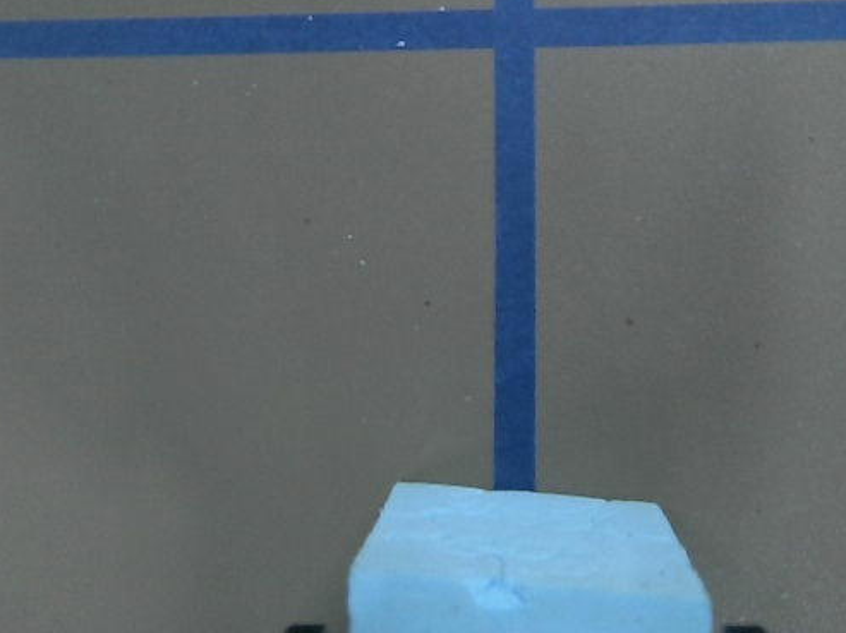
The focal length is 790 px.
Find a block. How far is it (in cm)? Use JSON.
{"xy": [457, 560], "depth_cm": 15.6}
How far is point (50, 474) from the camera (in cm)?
20.5
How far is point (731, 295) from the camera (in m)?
0.20
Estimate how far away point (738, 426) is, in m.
0.20
